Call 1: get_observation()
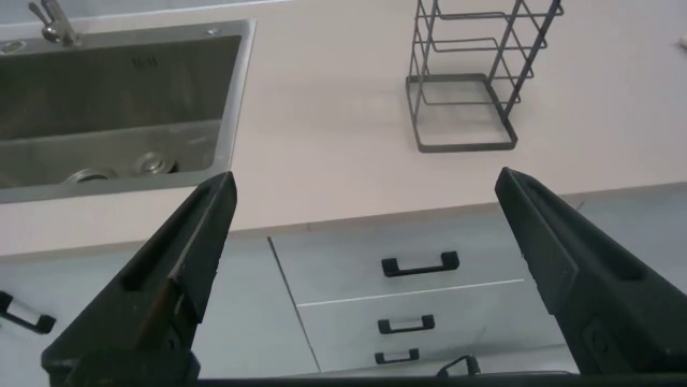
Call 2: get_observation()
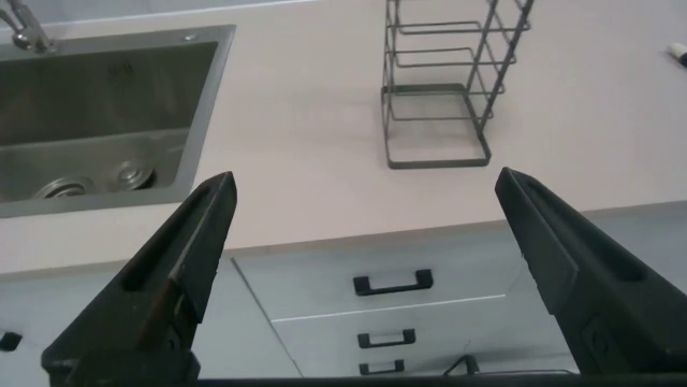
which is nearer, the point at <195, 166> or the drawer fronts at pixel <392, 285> point at <195, 166>
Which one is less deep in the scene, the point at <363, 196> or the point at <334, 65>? point at <363, 196>
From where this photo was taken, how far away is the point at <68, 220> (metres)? 0.347
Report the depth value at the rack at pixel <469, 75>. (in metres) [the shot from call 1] 0.480
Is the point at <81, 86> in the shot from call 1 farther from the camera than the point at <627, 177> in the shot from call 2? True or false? true
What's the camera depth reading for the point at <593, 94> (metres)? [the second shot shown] 0.456
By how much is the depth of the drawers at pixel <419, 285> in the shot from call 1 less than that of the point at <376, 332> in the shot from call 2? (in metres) 0.098
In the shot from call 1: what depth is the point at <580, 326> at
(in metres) 0.084
